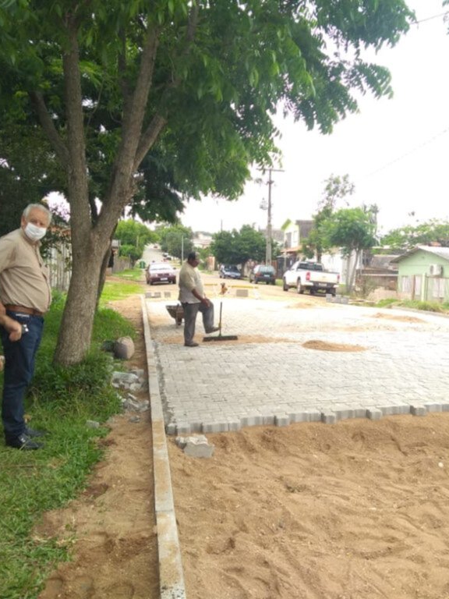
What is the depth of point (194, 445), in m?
4.551
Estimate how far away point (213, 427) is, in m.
5.043
